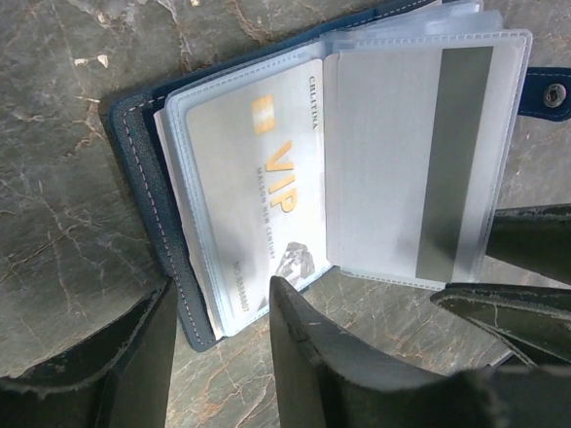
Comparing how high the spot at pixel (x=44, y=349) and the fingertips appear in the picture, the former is lower.
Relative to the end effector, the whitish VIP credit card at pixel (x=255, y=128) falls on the right.
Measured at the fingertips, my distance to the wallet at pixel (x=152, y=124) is 0.062 metres.
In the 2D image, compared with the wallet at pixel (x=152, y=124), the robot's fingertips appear lower.
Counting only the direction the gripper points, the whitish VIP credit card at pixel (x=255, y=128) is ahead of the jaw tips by 0.028 metres.
